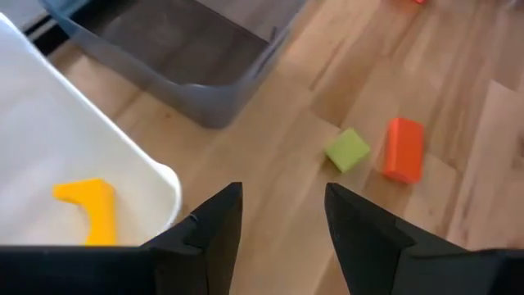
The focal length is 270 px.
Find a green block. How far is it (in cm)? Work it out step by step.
Location: (348, 150)
Opposite edges: (336, 138), (357, 162)
Apparent size = √((357 − 336)² + (162 − 138)²) = 32 px
Physical size ≈ 2.8 cm
Distance from the camera = focal length × physical size ÷ apparent size = 270 × 2.8 ÷ 32 = 23.6 cm
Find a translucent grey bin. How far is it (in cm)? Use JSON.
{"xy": [193, 56], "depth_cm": 27.6}
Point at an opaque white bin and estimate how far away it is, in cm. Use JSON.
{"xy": [64, 146], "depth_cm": 22.1}
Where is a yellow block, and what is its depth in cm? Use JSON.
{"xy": [88, 192], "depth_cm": 19.0}
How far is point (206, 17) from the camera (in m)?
0.30
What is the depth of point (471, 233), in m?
0.25
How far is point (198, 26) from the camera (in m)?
0.29
